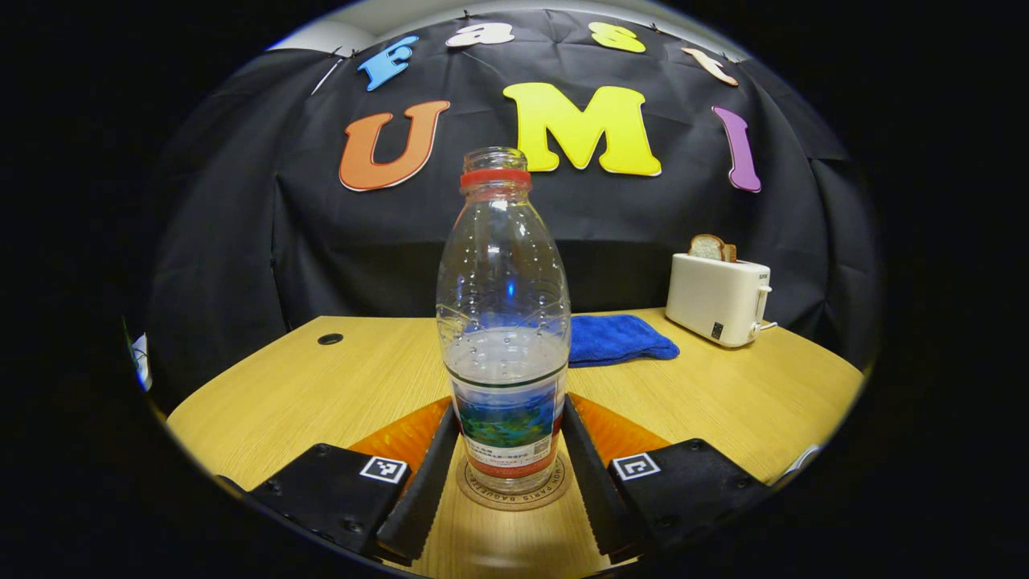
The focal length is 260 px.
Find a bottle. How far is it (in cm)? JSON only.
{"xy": [502, 284], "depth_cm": 8.6}
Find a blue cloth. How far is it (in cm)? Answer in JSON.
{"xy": [612, 338], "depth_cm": 35.3}
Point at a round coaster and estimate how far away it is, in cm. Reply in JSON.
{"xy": [469, 485], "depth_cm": 12.5}
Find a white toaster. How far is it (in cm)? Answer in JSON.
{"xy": [719, 290], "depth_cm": 31.0}
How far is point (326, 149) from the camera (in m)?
0.437
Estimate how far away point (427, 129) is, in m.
0.441
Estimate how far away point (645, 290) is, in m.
0.500
